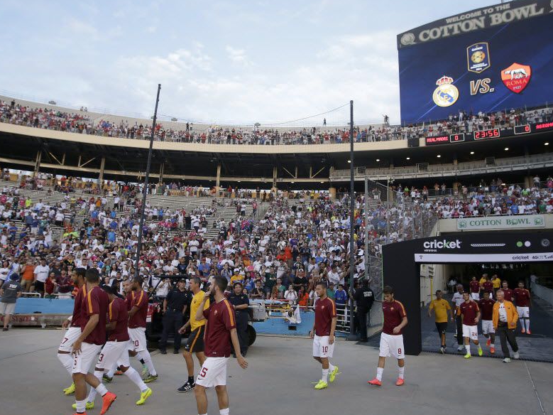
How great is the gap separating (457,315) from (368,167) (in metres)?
30.5

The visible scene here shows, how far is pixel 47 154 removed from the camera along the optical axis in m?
39.6

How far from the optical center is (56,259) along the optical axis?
1738 centimetres

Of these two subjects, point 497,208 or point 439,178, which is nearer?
point 497,208

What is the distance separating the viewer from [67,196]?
96.8 ft

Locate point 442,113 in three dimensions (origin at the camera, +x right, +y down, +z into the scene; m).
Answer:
(16.13, -9.12, 39.02)

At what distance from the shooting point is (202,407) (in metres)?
4.54

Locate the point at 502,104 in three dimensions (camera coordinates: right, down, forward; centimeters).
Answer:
(2074, -938, 3681)

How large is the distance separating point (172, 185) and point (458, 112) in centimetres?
2752

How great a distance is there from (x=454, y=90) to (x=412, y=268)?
112 ft

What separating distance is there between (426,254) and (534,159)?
2808 centimetres

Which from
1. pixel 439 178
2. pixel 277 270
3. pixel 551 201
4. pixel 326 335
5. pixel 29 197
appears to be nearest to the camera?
pixel 326 335

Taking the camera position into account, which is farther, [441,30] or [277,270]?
[441,30]

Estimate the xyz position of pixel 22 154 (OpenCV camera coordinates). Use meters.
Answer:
(-25.27, -5.24, 39.90)

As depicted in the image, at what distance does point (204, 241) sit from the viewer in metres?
23.7

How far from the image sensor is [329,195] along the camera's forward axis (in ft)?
120

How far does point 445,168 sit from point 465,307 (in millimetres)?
28768

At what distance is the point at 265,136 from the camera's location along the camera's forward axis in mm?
39553

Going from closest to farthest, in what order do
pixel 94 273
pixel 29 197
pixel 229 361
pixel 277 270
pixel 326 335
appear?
1. pixel 94 273
2. pixel 326 335
3. pixel 229 361
4. pixel 277 270
5. pixel 29 197

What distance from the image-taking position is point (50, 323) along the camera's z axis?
1338 cm

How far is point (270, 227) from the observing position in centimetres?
2591

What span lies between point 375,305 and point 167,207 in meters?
21.9

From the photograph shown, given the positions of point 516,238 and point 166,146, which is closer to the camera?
point 516,238
